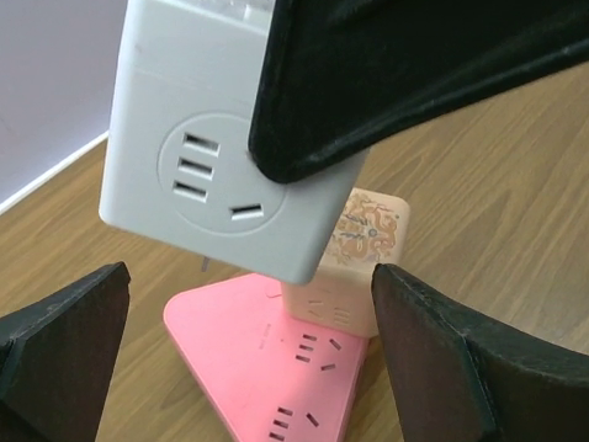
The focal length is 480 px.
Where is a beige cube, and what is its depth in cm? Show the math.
Position in the image: (369, 237)
Endpoints: (325, 324), (364, 190)
Size in the image = sqrt((364 - 325)^2 + (324 - 190)^2) = 140 px
True size ≈ 7.2 cm
Distance from the camera = focal length * true size / size in the image = 480 * 7.2 / 140 = 24.7 cm
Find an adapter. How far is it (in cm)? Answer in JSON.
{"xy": [185, 187], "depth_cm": 11.8}
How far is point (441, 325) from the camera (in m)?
0.095
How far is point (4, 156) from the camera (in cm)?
48.6
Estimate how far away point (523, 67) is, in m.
0.078
